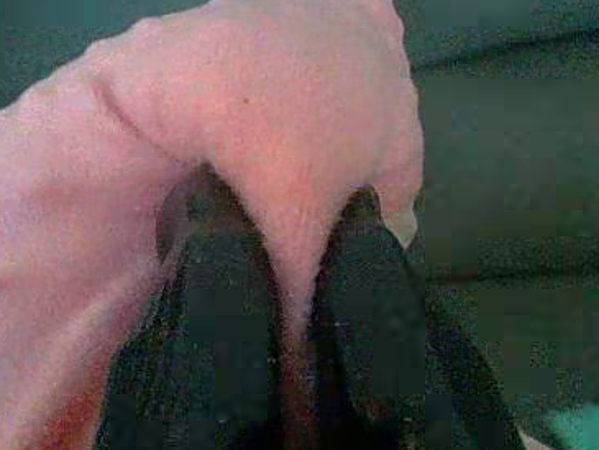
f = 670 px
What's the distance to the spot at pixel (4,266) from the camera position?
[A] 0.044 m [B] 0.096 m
[B]
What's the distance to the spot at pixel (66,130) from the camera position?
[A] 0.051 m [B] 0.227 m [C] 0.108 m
[C]
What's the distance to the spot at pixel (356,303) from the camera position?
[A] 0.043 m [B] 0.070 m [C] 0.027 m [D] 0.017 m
[B]
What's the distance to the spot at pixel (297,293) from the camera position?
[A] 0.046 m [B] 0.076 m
[B]
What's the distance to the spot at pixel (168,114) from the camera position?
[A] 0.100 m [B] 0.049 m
[A]
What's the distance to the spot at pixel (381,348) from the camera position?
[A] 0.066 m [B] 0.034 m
[A]
